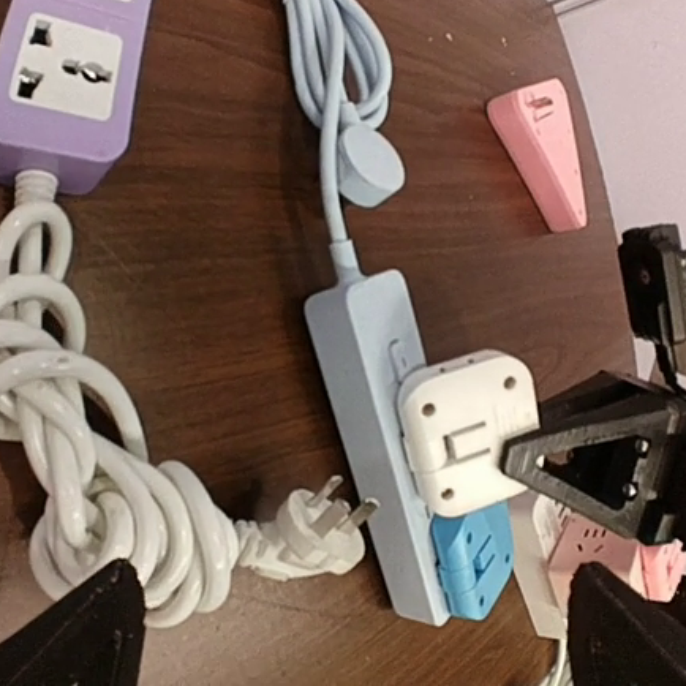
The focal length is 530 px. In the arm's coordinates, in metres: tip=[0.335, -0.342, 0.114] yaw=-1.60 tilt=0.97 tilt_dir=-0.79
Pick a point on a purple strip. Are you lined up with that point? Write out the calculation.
Purple strip: pixel (67, 54)
Spot straight below the gripper: (192, 541)
Gap right in the picture ~ -0.055 m
Gap up in the picture ~ 0.142 m
Picture right, in the arm's axes = (cos(yaw), sin(yaw)) = (cos(-1.60), sin(-1.60)) = (-0.029, -1.000)
Picture up, in the arm's axes = (-sin(yaw), cos(yaw)) = (1.000, -0.029)
Move = gap right * picture right + gap up * picture up = -0.055 * (-0.029, -1.000) + 0.142 * (1.000, -0.029) = (0.144, 0.051) m
Goal = tip + move = (0.335, -0.342) + (0.144, 0.051) = (0.479, -0.291) m
Length of the move = sqrt(0.144**2 + 0.051**2) = 0.153 m
Lined up (within 0.02 m)? 0.153 >= 0.02, so no
